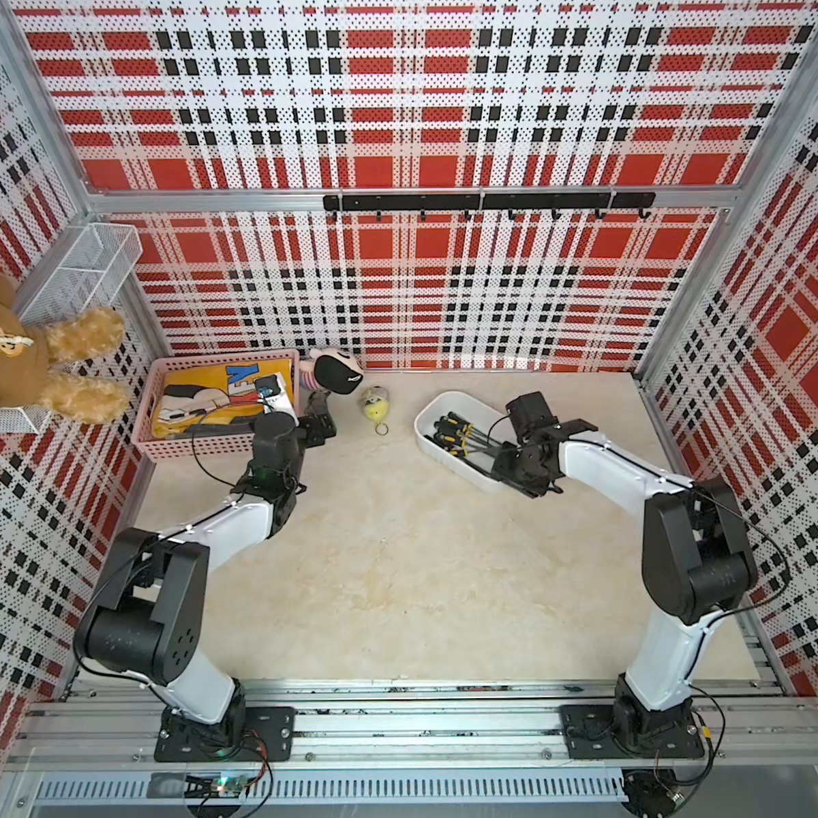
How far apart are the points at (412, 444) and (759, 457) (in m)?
0.652
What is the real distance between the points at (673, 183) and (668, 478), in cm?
65.5
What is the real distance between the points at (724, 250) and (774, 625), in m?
0.701
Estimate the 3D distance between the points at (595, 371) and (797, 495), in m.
0.541
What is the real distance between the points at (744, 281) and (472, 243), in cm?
51.7
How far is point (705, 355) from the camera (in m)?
1.055
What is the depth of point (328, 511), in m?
1.001
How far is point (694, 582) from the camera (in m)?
0.500
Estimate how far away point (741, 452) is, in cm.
94.8
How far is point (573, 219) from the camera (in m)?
0.975
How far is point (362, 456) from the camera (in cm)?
108.8
